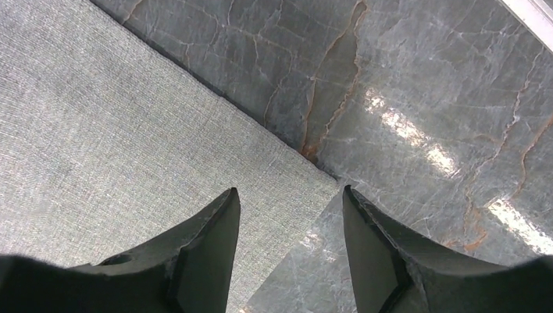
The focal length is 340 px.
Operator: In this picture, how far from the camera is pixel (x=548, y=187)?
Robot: 15.9cm
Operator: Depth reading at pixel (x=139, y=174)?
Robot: 17.6cm
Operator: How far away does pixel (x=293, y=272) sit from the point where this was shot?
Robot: 18.8cm
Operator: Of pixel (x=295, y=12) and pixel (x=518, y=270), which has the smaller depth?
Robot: pixel (x=518, y=270)
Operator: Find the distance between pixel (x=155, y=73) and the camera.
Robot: 15.7cm
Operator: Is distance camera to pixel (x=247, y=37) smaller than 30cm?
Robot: yes
